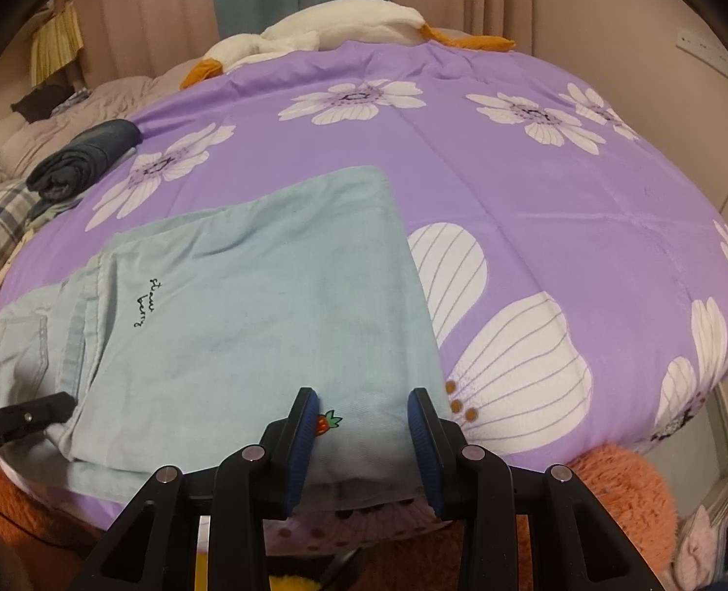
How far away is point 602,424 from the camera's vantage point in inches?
4.08

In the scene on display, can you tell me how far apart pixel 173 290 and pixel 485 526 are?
183 mm

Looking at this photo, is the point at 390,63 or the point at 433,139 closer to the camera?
the point at 433,139

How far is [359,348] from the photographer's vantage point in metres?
0.129

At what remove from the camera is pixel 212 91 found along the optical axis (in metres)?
0.461

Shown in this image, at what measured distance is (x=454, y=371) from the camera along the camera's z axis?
12.5 centimetres

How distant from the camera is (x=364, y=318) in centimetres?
13.7

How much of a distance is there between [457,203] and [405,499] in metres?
0.187

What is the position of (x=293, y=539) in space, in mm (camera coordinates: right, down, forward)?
(-31, 102, 94)

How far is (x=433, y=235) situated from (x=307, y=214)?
0.250ft

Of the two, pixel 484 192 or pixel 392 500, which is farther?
pixel 484 192

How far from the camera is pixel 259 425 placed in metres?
0.111

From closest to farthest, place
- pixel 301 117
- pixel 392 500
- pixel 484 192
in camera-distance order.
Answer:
pixel 392 500, pixel 484 192, pixel 301 117

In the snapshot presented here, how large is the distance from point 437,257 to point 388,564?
0.159 m

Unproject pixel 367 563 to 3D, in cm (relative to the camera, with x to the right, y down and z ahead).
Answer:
(0.2, 11.5, 9.1)

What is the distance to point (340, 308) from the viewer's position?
141 mm

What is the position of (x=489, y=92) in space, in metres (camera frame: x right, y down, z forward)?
(0.233, -0.390, 0.439)

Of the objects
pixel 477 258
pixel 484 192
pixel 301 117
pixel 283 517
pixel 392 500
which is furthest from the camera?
pixel 301 117

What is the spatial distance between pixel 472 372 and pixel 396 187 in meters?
0.153

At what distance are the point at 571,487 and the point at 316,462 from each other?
90mm

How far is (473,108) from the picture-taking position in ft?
1.183

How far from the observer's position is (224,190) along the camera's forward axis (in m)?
0.248

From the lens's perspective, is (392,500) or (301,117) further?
(301,117)
